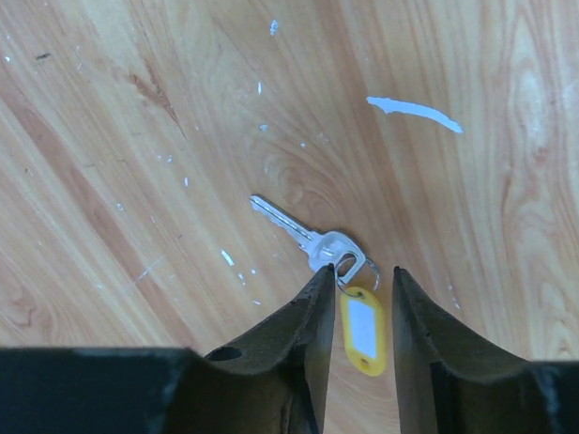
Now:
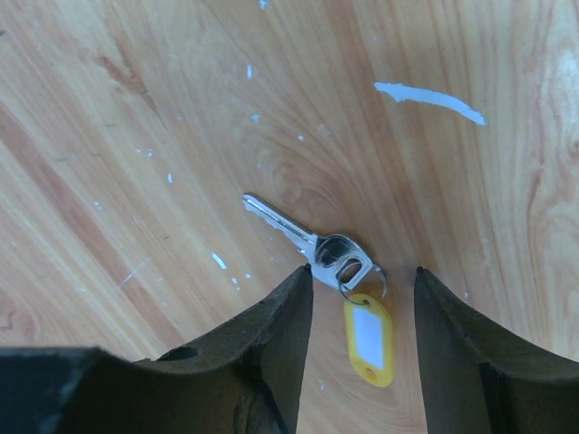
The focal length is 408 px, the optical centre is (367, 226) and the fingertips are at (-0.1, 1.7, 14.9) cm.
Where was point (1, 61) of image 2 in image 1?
[44, 79]
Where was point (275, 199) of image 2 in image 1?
[279, 200]
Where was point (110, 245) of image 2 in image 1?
[128, 244]
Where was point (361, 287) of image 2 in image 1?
[356, 281]
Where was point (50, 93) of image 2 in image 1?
[84, 106]
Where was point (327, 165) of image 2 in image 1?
[326, 169]
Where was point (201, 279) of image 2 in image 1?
[210, 275]
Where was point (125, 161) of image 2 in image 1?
[147, 166]
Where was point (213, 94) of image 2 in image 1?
[227, 107]
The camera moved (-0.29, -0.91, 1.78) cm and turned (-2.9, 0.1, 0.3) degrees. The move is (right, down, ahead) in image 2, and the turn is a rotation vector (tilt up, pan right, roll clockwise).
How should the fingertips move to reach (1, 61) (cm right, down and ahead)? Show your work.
In image 1: (44, 79)
Lens distortion: small
With the camera's turn undone = (44, 79) rotated by (2.9, -0.1, -0.3) degrees = (36, 57)
Parallax in x = 36 - 1 = 35 px
Pixels from centre = 36 - 367 = -331 px
Depth = (focal length · move right - pixels from centre · move ahead) / parallax = (408 · (-0.29) - (-331) · 1.78) / 35 = (-118.32 - (-589.18)) / 35 = 470.86 / 35 = 13.5 cm
Right of the camera ≈ -12.3 cm
Down from the camera ≈ -5.5 cm
Offset = (right, down, depth) - fingertips = (-12.3, -5.5, 13.5) - (-0.1, 1.7, 14.9) = (-12.2, -7.2, -1.4) cm
Between the fingers? no
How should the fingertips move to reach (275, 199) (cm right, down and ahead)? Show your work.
In image 1: (279, 200)
Lens distortion: small
With the camera's turn undone = (279, 200) rotated by (2.9, -0.1, -0.3) degrees = (278, 180)
Parallax in y = 180 - 199 = -19 px
Pixels from centre = 180 - 226 = -46 px
Depth = (focal length · move down - pixels from centre · move ahead) / parallax = (408 · (-0.91) - (-46) · 1.78) / (-19) = (-371.28 - (-81.88)) / (-19) = -289.4 / (-19) = 15.2 cm
Right of the camera = (x - centre x) · depth / focal length = (275 - 367) · 15.2 / 408 = -3.4 cm
Down from the camera = (y - centre y) · depth / focal length = (199 - 226) · 15.2 / 408 = -1.0 cm
Offset = (right, down, depth) - fingertips = (-3.4, -1.0, 15.2) - (-0.1, 1.7, 14.9) = (-3.3, -2.7, 0.3) cm
Between the fingers? no
